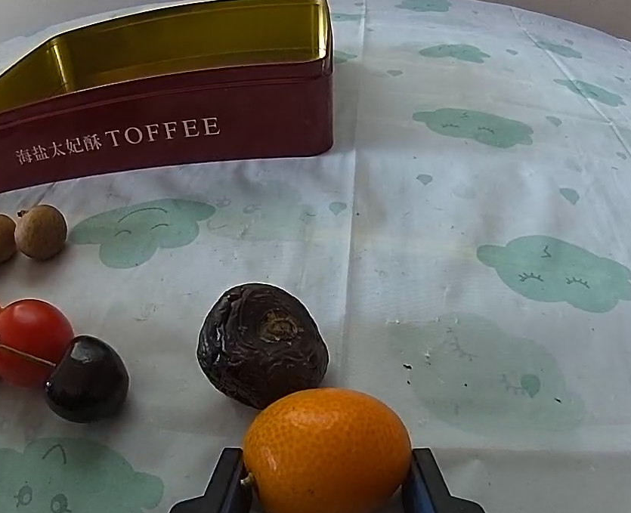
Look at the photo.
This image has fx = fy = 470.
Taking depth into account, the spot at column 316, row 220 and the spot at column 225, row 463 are 11.8 centimetres apart.
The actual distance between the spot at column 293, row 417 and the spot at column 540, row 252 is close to 13.6 centimetres.
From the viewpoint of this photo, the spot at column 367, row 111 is 27.3 centimetres away.
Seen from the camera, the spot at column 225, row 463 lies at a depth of 9.9 centimetres.
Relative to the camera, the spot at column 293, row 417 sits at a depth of 10.0 centimetres.
